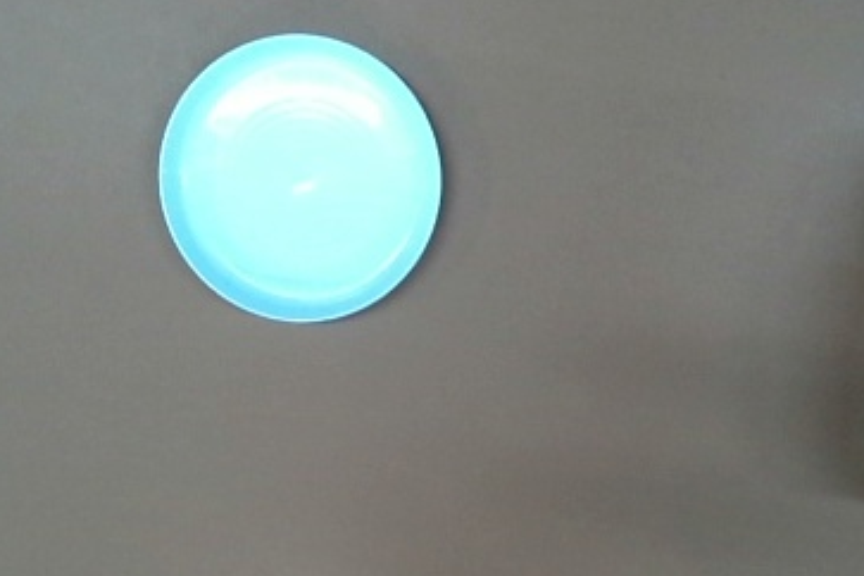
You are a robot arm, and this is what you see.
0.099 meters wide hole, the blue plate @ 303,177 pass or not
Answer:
Nope
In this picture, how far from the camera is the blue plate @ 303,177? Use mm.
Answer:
612
